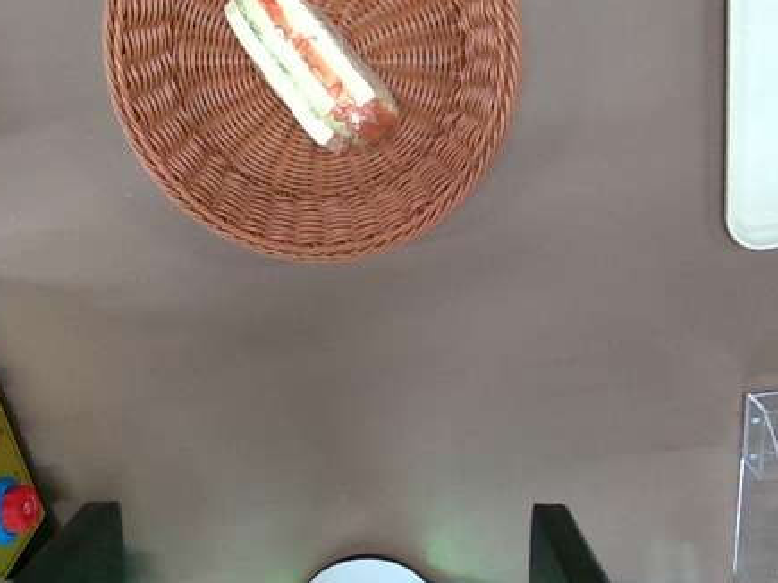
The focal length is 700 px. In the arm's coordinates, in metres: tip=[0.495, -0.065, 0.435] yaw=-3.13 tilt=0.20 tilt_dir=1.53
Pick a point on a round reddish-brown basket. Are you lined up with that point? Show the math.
Round reddish-brown basket: pixel (174, 156)
Where the gripper would land: (369, 167)
Gap right in the image ≈ -0.148 m
Gap up in the image ≈ 0.016 m
Image right, in the arm's axes = (cos(yaw), sin(yaw)) = (cos(-3.13), sin(-3.13)) = (-1.000, -0.012)
Image up, in the arm's axes = (-sin(yaw), cos(yaw)) = (0.012, -1.000)
Move = gap right × image right + gap up × image up = -0.148 × (-1.000, -0.012) + 0.016 × (0.012, -1.000) = (0.148, -0.014) m
New position = tip + move = (0.495, -0.065) + (0.148, -0.014) = (0.643, -0.079) m
Distance to move = √(0.148² + (-0.014)²) = 0.149 m
Lined up (within 0.02 m)? 0.149 ≥ 0.02, so no
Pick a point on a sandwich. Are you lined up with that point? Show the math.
Sandwich: pixel (312, 54)
Where the gripper would land: (369, 167)
Gap right in the image ≈ -0.033 m
Gap up in the image ≈ 0.090 m
Image right, in the arm's axes = (cos(yaw), sin(yaw)) = (cos(-3.13), sin(-3.13)) = (-1.000, -0.012)
Image up, in the arm's axes = (-sin(yaw), cos(yaw)) = (0.012, -1.000)
Move = gap right × image right + gap up × image up = -0.033 × (-1.000, -0.012) + 0.090 × (0.012, -1.000) = (0.034, -0.090) m
New position = tip + move = (0.495, -0.065) + (0.034, -0.090) = (0.529, -0.155) m
Distance to move = √(0.034² + (-0.090)²) = 0.096 m
Lined up (within 0.02 m)? 0.096 ≥ 0.02, so no
